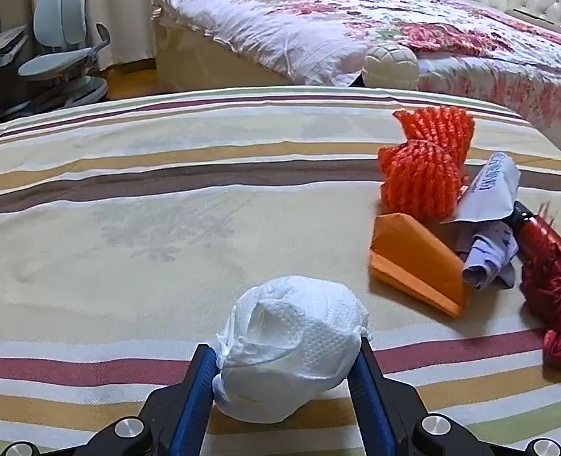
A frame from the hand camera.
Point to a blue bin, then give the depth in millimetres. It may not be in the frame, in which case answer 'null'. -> null
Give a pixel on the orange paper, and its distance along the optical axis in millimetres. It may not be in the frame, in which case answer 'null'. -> (419, 264), 171 mm
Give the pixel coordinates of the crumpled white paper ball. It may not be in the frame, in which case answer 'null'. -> (292, 349)
